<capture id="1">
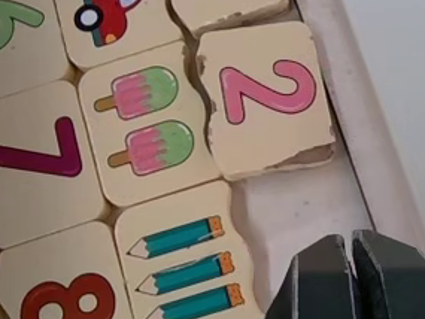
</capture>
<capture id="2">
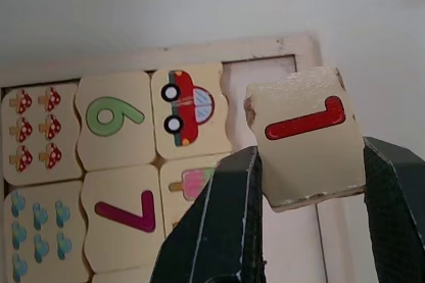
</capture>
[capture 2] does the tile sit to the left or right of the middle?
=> right
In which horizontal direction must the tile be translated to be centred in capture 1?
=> right
